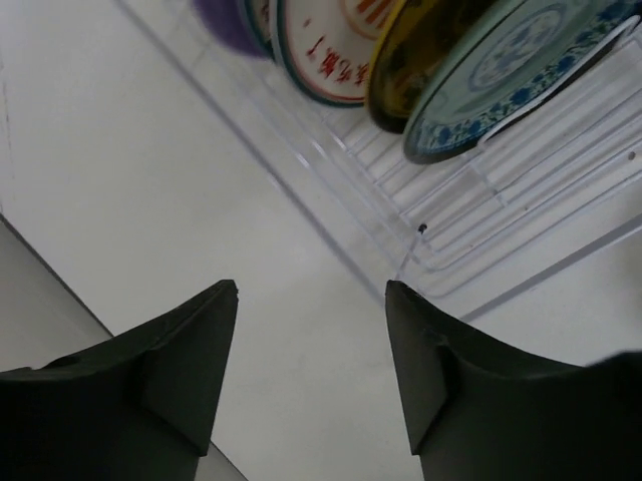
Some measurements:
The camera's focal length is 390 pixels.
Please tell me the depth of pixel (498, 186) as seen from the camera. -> Roughly 290 millimetres from the viewpoint.
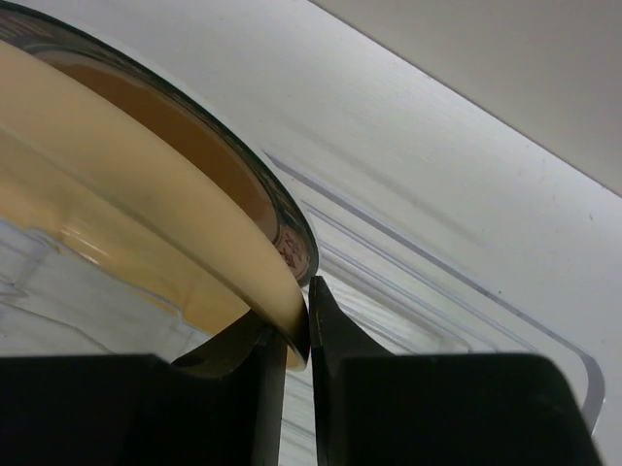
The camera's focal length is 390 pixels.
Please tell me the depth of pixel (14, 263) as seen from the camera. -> Roughly 249 millimetres from the viewpoint.
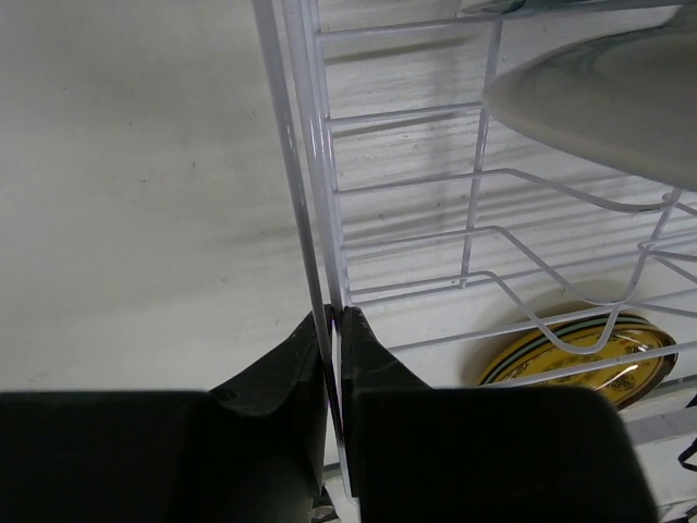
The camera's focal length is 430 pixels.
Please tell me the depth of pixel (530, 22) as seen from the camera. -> Roughly 167 millimetres from the viewpoint.
